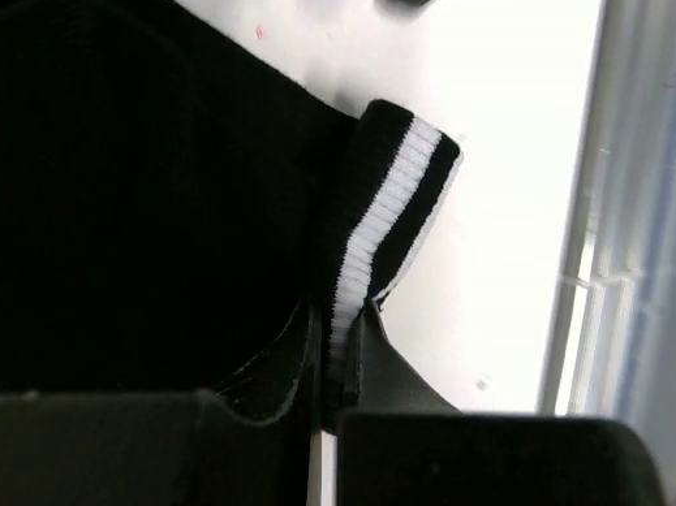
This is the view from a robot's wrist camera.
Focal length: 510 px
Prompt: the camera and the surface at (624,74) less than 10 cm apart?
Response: nope

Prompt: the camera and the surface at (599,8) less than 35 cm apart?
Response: yep

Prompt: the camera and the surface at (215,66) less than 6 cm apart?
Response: nope

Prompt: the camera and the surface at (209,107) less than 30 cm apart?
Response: yep

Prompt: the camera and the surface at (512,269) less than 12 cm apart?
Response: nope

